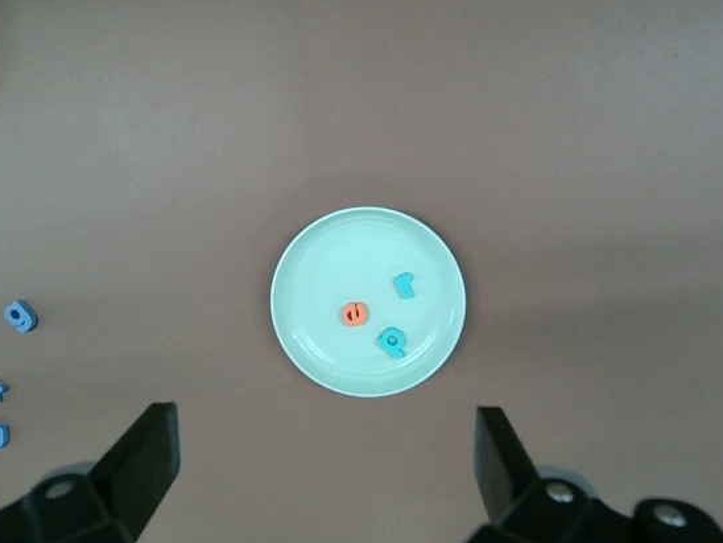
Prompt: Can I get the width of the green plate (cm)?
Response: 19.9

